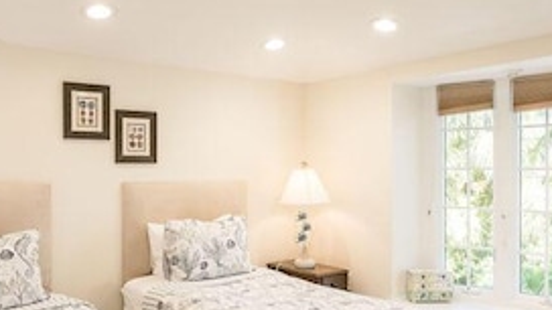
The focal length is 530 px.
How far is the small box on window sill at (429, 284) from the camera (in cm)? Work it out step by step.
Endpoints: (404, 285), (454, 285)
Actual size ≈ 37.7 cm
Size in pixels = 454 − 404 = 50 px
Distance from the camera = focal length × actual size / size in pixels = 530 × 37.7 / 50 = 399.6 cm
